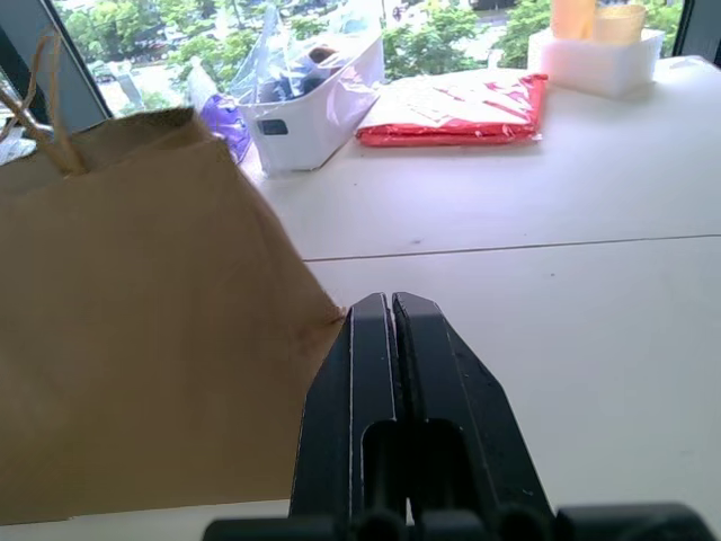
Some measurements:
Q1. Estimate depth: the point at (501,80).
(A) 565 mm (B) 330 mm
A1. A

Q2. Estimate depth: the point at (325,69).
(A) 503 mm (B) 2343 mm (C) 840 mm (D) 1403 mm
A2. A

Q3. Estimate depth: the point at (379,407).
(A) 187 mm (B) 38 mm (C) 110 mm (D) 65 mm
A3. D

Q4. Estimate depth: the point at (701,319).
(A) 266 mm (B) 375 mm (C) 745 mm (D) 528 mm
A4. A

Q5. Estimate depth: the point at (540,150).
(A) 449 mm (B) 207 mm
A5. A

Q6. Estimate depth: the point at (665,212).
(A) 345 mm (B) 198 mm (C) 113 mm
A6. A

